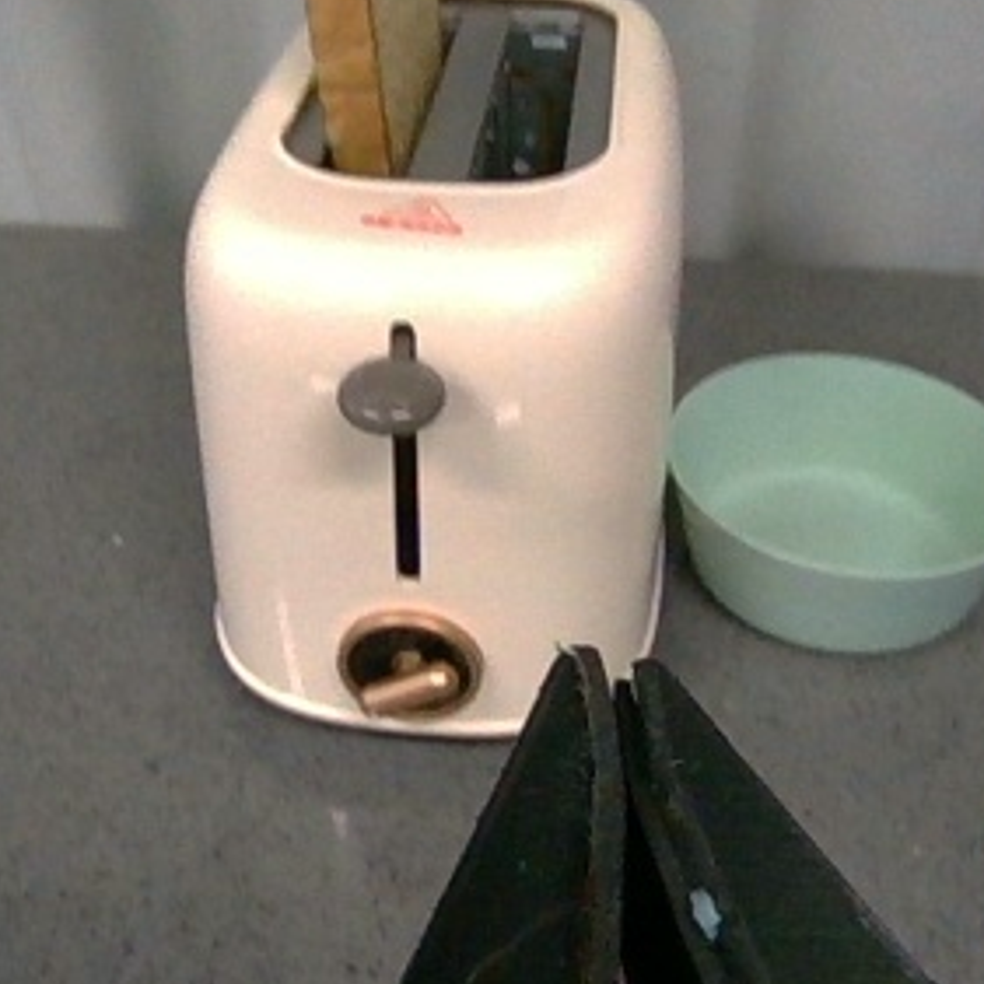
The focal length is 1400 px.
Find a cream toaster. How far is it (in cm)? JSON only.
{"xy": [425, 348], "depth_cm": 32.0}
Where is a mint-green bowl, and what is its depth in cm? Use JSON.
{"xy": [852, 495], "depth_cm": 50.6}
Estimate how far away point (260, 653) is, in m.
0.393
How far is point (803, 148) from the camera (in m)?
0.641
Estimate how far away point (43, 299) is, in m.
0.640
